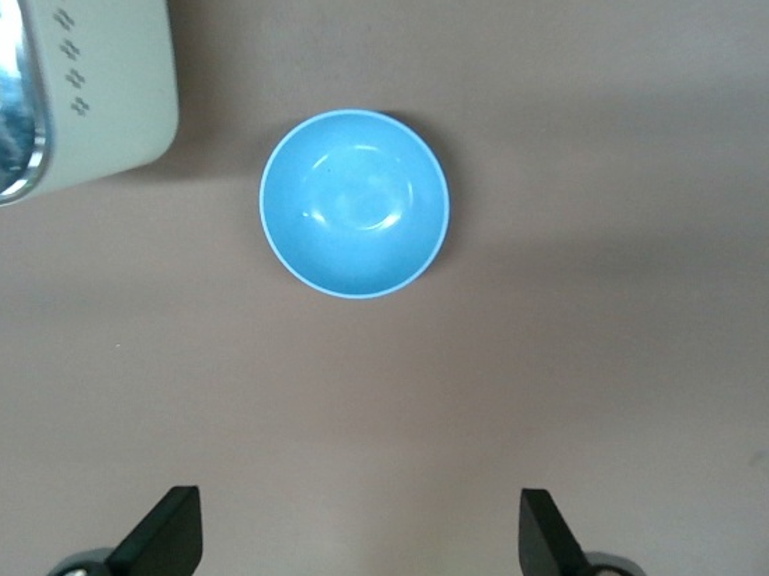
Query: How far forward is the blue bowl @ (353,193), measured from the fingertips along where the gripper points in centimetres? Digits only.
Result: 27
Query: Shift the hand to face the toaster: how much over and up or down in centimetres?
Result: left by 15, then up by 16
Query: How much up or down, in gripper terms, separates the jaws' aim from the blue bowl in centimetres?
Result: up by 14
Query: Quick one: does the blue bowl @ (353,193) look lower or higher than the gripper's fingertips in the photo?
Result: higher
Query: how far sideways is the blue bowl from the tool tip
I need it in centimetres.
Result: left by 2
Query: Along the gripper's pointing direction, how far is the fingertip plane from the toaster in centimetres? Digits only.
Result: 11
